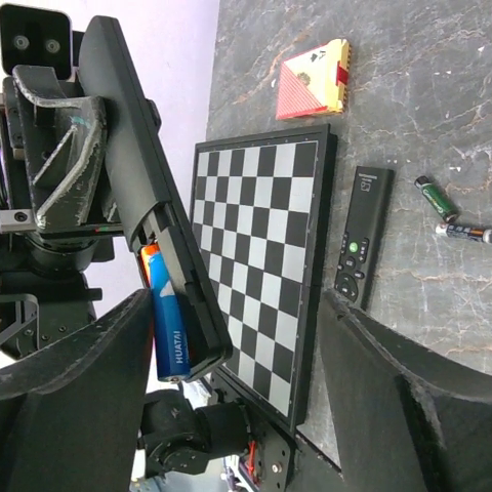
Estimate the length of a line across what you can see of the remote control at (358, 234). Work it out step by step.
Physical size ≈ 3.5 cm
Endpoints: (343, 232), (380, 239)
Apparent size = √((380 - 343)² + (239 - 232)²) = 38 px
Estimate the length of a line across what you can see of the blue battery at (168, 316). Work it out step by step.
Physical size ≈ 4.0 cm
Endpoints: (163, 260), (174, 381)
Apparent size = √((174 - 163)² + (381 - 260)²) = 121 px
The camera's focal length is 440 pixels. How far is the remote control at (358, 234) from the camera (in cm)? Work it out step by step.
Depth = focal length × physical size / apparent size = 440 × 3.5 / 38 = 40.5 cm
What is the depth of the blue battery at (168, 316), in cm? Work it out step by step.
Depth = focal length × physical size / apparent size = 440 × 4.0 / 121 = 14.5 cm
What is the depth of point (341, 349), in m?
0.112
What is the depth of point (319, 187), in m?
0.428
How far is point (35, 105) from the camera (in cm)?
22.3
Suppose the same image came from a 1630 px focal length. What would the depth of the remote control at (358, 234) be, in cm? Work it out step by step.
Depth = focal length × physical size / apparent size = 1630 × 3.5 / 38 = 150.1 cm
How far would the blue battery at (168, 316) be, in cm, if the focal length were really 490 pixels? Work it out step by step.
Depth = focal length × physical size / apparent size = 490 × 4.0 / 121 = 16.2 cm
